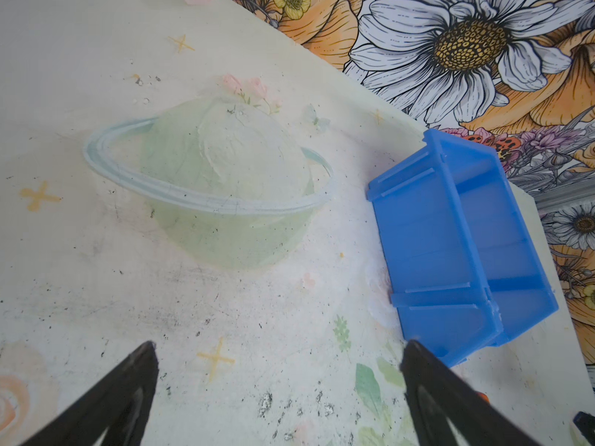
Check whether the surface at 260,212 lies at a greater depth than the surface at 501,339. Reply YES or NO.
NO
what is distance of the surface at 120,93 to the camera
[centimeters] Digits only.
23.7
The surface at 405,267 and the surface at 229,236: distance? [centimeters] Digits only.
22.4
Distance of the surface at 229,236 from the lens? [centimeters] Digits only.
25.4
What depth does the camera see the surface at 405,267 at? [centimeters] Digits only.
33.0
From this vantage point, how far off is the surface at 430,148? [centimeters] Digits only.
29.6
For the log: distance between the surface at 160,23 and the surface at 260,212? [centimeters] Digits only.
24.3
